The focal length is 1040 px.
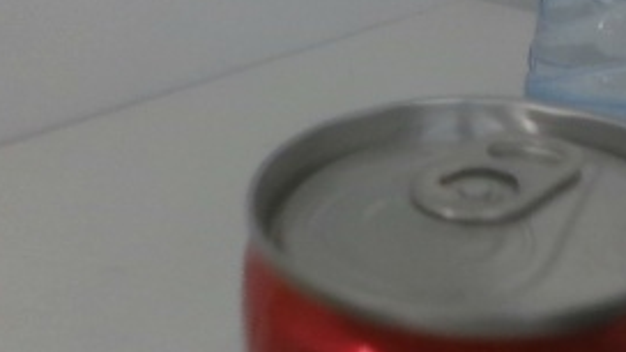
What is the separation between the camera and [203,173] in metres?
0.458

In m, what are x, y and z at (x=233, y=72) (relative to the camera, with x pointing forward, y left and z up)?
(0.600, 0.045, 0.058)

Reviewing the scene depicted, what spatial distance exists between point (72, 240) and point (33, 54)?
138 millimetres

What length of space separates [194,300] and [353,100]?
0.185 meters

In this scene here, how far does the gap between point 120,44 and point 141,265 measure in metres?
0.185

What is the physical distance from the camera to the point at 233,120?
0.507m

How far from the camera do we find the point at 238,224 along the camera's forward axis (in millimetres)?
419

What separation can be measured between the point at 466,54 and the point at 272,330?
0.366 m

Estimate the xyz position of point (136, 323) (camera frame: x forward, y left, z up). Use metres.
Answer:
(0.358, 0.060, -0.050)

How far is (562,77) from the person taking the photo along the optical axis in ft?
1.111

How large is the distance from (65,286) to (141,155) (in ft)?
0.355

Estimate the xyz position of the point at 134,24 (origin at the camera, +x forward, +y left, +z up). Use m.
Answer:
(0.545, 0.090, 0.077)

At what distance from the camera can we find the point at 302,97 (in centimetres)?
52.8

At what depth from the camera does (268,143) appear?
1.583 ft

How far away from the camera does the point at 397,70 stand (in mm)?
559

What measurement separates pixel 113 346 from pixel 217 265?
0.057 meters

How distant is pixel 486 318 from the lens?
8.05 inches

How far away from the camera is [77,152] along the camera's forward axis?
478mm
